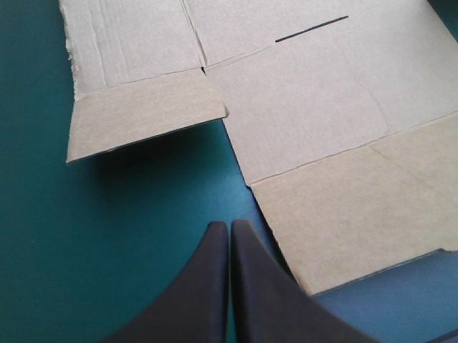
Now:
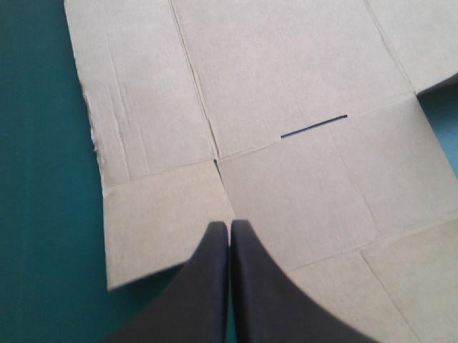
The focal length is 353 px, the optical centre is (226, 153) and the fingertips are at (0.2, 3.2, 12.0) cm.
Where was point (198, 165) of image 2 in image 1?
[183, 73]
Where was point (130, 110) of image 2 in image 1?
[110, 22]
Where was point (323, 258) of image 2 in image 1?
[326, 155]
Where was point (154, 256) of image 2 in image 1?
[125, 133]
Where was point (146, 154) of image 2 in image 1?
[125, 62]
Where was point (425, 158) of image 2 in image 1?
[438, 51]
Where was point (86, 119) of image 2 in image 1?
[62, 30]
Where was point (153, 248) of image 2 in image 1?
[125, 128]
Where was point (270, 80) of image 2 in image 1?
out of view
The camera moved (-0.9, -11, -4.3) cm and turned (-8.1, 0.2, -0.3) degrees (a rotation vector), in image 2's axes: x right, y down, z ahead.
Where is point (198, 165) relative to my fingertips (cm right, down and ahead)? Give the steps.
Same point in image 1: (183, 73)
Lens distortion: small
Without the rotation = (183, 73) rotated by (8.1, -0.2, 0.3) degrees = (180, 18)
Parallax in y = 18 − 165 = -147 px
Pixels from centre = 18 − 153 = -135 px
Depth = (focal length × move down − pixels from centre × move ahead) ÷ parallax = (353 × (-11) − (-135) × (-4.3)) ÷ (-147) = (-3883 − 580.5) ÷ (-147) = -4463.5 ÷ (-147) = 30.4 cm
Right of the camera = (x − centre x) × depth ÷ focal length = (198 − 226) × 30.4 ÷ 353 = -2.4 cm
Down from the camera = (y − centre y) × depth ÷ focal length = (165 − 153) × 30.4 ÷ 353 = 1.0 cm
Offset = (right, down, depth) − fingertips = (-2.4, 1.0, 30.4) − (0.2, 3.2, 12.0) = (-2.6, -2.2, 18.4) cm
Between the fingers? no
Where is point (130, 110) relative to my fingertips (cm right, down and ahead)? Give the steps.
Same point in image 1: (110, 22)
Lens distortion: small
Without the rotation = (110, 22) rotated by (8.1, -0.2, 0.3) degrees = (102, -39)
Parallax in y = -39 − 110 = -149 px
Pixels from centre = -39 − 153 = -192 px
Depth = (focal length × move down − pixels from centre × move ahead) ÷ parallax = (353 × (-11) − (-192) × (-4.3)) ÷ (-149) = (-3883 − 825.6) ÷ (-149) = -4708.6 ÷ (-149) = 31.6 cm
Right of the camera = (x − centre x) × depth ÷ focal length = (130 − 226) × 31.6 ÷ 353 = -8.6 cm
Down from the camera = (y − centre y) × depth ÷ focal length = (110 − 153) × 31.6 ÷ 353 = -3.8 cm
Offset = (right, down, depth) − fingertips = (-8.6, -3.8, 31.6) − (0.2, 3.2, 12.0) = (-8.8, -7.0, 19.6) cm
Between the fingers? no
